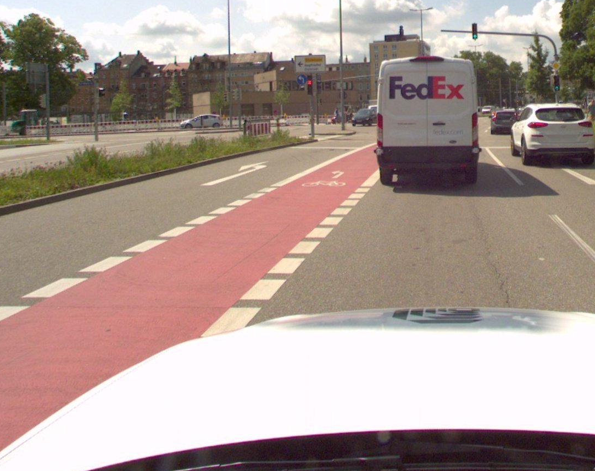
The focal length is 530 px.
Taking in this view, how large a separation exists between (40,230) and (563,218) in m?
6.84

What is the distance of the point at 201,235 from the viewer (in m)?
7.27

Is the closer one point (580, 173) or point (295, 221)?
point (295, 221)

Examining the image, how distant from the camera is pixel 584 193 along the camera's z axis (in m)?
8.73

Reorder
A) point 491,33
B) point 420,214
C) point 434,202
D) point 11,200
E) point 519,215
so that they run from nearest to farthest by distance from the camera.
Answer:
1. point 519,215
2. point 420,214
3. point 434,202
4. point 11,200
5. point 491,33

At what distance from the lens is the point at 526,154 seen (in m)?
12.8

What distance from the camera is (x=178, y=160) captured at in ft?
48.9

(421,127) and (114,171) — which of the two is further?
(114,171)

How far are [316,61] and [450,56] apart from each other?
20.3m

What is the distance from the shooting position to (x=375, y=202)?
8.99m

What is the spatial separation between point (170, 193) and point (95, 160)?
3.46 metres

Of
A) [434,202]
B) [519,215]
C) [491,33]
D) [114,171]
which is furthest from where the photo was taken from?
[491,33]

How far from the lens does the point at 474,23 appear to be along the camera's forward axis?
24.9 metres

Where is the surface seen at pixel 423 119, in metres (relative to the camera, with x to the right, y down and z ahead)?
(2.29, -2.02, 9.46)

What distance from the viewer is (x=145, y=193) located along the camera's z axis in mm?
10952

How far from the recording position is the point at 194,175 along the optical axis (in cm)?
1356

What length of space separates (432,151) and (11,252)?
6199 mm

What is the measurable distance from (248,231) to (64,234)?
7.63ft

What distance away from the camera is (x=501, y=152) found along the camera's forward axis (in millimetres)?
17206

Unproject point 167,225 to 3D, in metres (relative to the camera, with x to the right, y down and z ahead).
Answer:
(-1.66, -0.19, 8.02)

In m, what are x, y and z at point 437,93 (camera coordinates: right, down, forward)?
(2.54, -2.50, 9.34)

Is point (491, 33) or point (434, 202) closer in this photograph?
point (434, 202)

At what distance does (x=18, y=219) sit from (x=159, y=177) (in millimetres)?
4536
